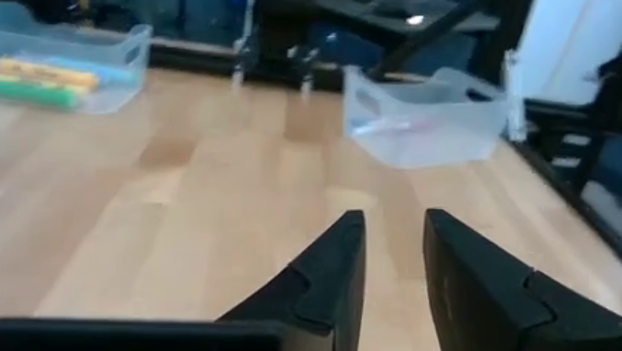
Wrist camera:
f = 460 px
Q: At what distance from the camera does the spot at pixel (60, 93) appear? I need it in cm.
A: Maybe 53.9cm.
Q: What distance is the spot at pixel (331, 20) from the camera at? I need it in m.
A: The camera is 1.188m from the spot at pixel (331, 20).
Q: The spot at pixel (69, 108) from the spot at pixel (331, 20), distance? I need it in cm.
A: About 79.4cm.
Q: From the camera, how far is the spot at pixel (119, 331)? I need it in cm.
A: It's about 3.7cm away.
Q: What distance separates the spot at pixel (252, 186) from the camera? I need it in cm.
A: 45.9cm or so.
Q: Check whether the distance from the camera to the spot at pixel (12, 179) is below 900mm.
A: Yes
